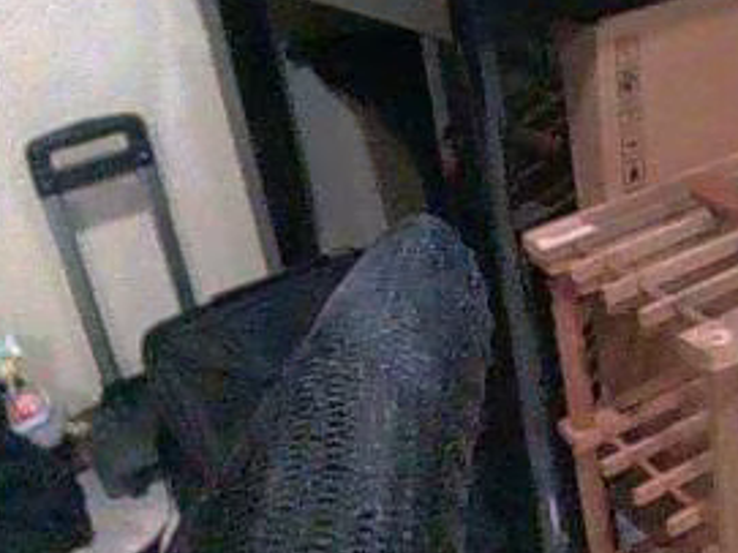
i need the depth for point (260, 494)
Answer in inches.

2.7 inches.

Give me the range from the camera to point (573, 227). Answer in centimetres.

86.5 centimetres.

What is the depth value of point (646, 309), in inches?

29.5 inches.

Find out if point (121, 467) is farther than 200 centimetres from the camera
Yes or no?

No.

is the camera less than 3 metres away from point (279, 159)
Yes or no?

Yes.

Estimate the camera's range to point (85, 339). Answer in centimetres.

144.7 centimetres.

